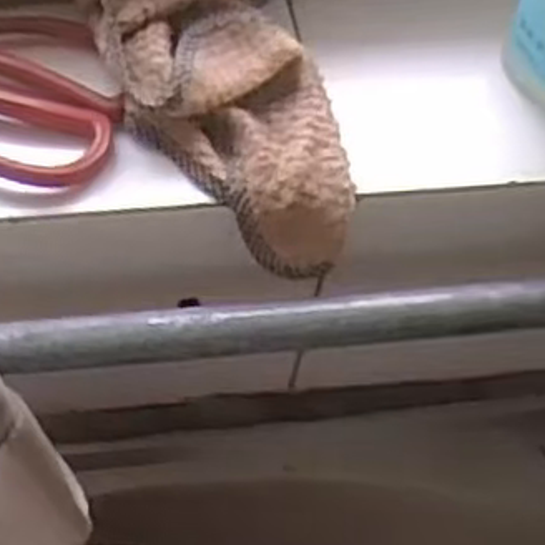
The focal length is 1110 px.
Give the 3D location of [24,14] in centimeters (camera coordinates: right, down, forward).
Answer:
(-10.7, -11.1, 47.6)

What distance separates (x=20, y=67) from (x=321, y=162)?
0.133m

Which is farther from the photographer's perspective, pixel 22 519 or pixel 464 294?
pixel 464 294

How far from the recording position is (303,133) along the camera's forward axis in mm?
459

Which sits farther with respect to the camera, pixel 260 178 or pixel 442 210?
pixel 442 210

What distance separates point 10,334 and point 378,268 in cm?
21.2

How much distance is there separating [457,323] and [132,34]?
181mm

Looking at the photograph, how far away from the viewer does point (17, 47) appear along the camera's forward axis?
1.538 feet

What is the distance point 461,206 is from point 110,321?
196 millimetres

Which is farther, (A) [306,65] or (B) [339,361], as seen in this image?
(B) [339,361]

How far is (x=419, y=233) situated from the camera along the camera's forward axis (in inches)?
22.01

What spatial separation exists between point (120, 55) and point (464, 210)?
18.9 centimetres

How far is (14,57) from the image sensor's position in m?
0.466

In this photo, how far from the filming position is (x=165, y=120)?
1.484 feet

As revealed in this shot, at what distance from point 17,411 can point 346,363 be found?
0.366 metres

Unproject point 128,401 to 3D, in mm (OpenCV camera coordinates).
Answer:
(-73, 65, 561)

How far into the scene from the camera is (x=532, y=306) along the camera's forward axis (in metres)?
0.473

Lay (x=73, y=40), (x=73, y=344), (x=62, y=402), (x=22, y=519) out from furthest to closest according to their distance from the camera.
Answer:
(x=62, y=402) > (x=73, y=40) > (x=73, y=344) > (x=22, y=519)

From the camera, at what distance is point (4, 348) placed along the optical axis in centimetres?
42.6

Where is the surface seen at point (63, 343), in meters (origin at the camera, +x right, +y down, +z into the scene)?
(-0.081, 0.028, 0.430)

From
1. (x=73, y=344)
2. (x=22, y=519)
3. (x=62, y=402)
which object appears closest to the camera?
(x=22, y=519)

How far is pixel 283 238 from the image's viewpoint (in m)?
0.453

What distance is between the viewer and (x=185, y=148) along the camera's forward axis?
17.83 inches
